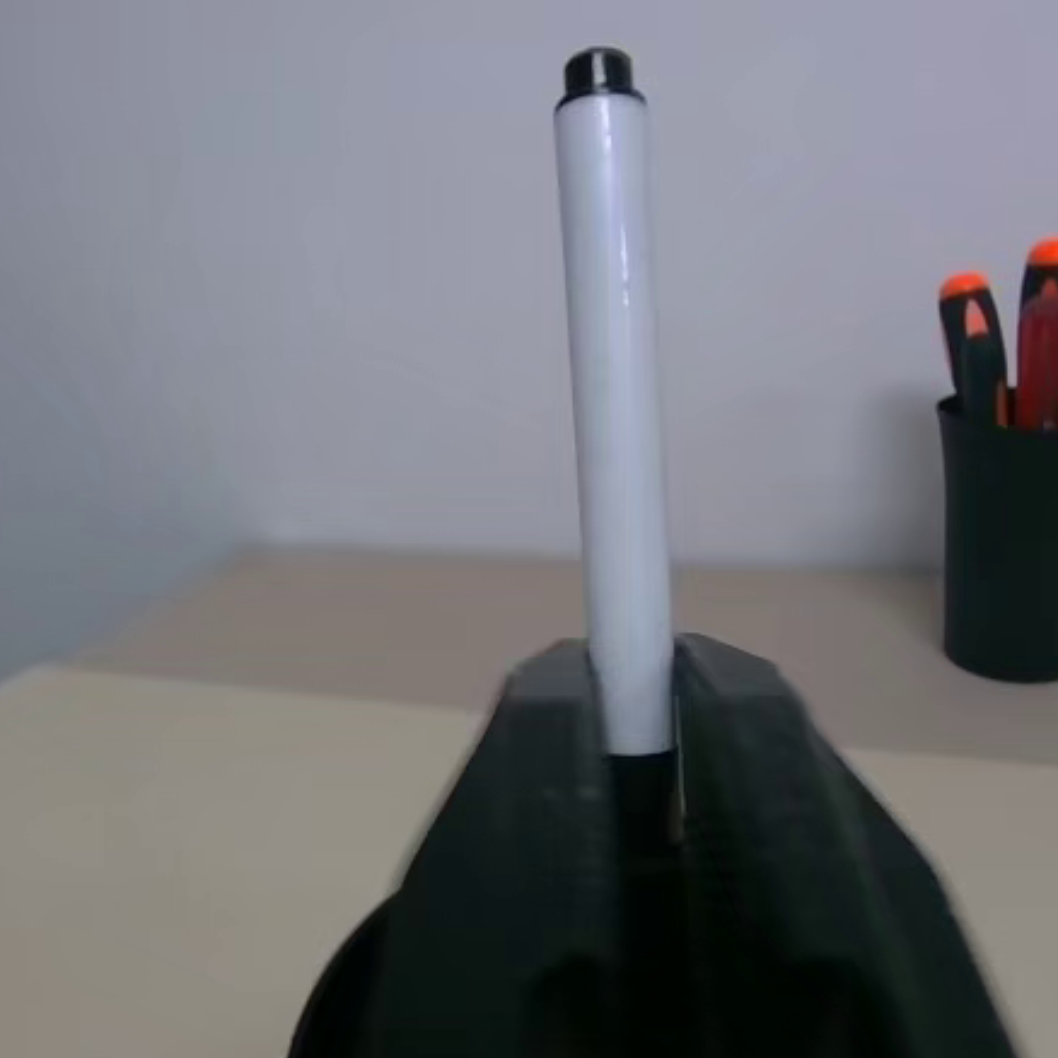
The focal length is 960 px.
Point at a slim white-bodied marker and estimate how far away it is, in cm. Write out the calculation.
Position in the image: (600, 119)
Endpoints: (597, 49), (632, 753)
Apparent size = sqrt((632 - 597)**2 + (753 - 49)**2) = 705 px
Actual size ~ 6.6 cm
Distance = focal length * actual size / apparent size = 960 * 6.6 / 705 = 9.0 cm
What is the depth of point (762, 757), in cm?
7.0
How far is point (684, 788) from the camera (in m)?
0.074
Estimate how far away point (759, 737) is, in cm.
7.1
